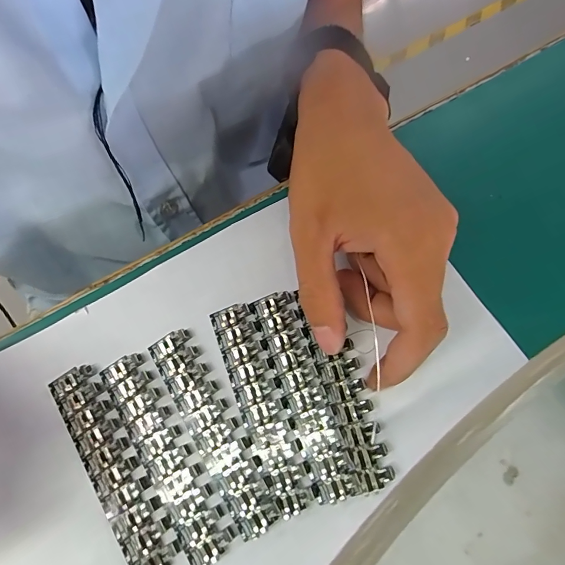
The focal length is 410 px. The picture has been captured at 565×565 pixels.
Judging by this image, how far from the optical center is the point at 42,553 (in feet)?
0.694

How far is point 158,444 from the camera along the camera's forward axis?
8.52 inches

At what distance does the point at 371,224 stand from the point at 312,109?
0.281ft

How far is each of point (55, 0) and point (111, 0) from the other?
0.023m

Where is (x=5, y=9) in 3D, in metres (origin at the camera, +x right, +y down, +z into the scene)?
(-0.109, -0.108, 0.162)

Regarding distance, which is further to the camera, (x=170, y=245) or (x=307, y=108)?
(x=170, y=245)

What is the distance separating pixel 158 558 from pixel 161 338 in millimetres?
105

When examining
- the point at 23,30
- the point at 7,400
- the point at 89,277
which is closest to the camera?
the point at 23,30

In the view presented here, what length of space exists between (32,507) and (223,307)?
14.0 cm

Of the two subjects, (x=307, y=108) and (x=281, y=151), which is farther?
(x=281, y=151)

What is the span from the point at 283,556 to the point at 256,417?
0.213 feet

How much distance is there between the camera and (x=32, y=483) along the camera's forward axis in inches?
8.77

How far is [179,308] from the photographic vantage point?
0.783ft

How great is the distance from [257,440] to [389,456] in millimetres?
68

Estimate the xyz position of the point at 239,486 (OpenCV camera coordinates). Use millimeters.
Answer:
(-21, 102, 207)

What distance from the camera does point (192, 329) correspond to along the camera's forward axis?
0.774 feet

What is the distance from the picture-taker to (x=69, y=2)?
6.79 inches

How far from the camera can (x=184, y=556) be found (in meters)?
0.202

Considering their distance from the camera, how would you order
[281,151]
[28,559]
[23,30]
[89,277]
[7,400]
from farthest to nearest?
[89,277] > [281,151] > [7,400] > [28,559] > [23,30]

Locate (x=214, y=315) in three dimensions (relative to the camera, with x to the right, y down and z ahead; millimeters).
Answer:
(-39, 19, 238)

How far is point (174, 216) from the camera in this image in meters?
0.299

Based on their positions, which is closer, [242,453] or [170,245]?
[242,453]

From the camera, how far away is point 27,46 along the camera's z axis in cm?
17.5
